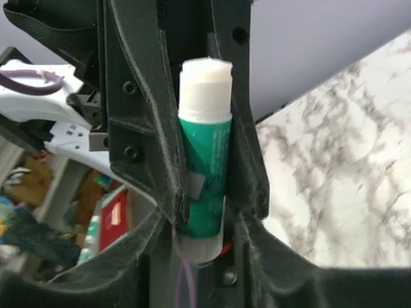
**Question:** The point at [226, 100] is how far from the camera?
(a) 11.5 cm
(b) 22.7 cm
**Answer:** (a) 11.5 cm

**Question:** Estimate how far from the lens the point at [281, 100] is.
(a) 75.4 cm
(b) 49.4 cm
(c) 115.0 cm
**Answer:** (a) 75.4 cm

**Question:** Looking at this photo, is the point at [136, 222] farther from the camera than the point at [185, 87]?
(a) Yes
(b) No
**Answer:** (a) Yes

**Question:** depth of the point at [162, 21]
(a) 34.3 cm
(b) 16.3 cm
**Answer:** (b) 16.3 cm

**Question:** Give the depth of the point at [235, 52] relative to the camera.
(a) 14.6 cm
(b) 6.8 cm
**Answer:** (a) 14.6 cm

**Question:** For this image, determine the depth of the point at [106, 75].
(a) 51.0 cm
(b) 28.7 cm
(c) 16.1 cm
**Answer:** (c) 16.1 cm

